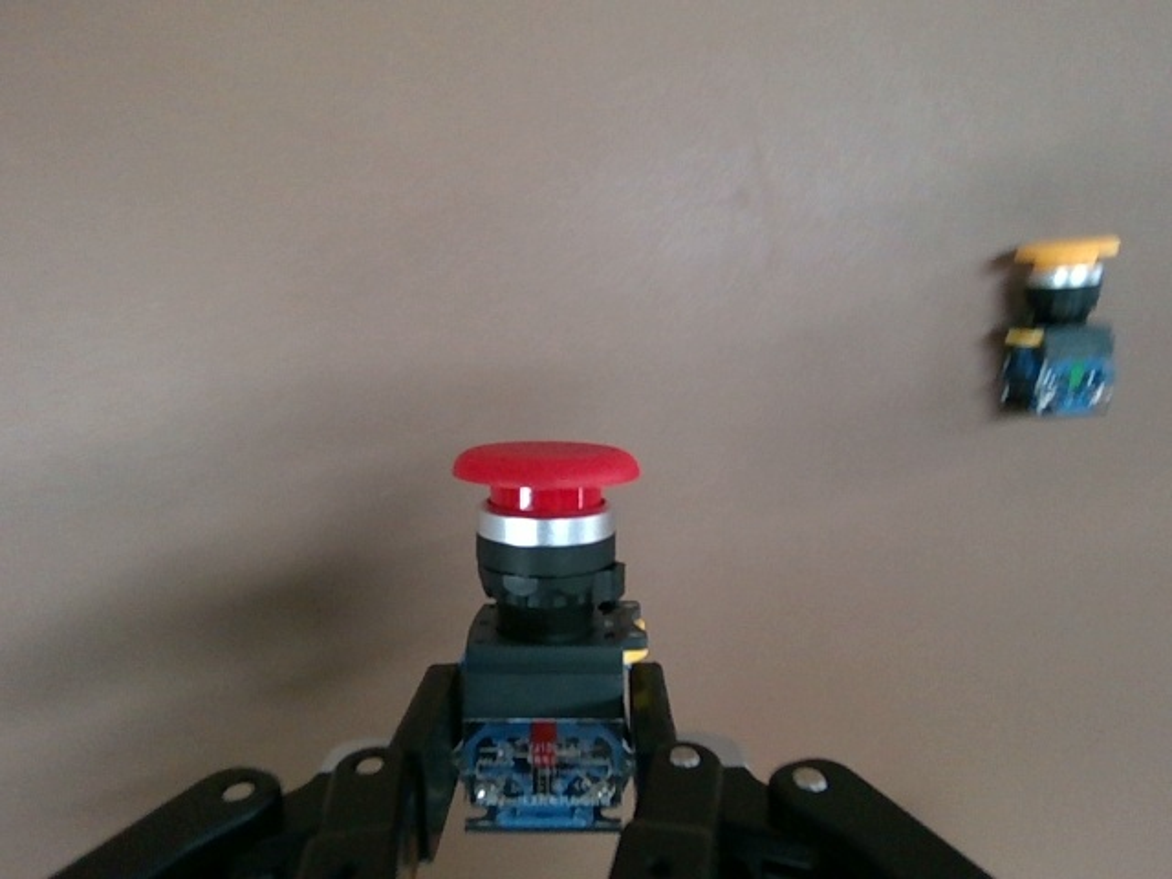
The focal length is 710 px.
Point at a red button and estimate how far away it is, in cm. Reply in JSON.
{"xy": [539, 480], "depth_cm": 13.7}
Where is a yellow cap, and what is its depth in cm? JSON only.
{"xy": [1064, 251], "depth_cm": 30.8}
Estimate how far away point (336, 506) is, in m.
0.33
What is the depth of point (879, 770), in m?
0.38
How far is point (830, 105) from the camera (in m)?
0.31
